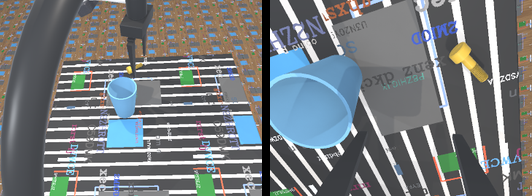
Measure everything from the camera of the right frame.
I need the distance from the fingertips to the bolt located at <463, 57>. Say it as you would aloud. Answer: four inches
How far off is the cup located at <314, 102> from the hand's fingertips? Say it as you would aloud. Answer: five inches
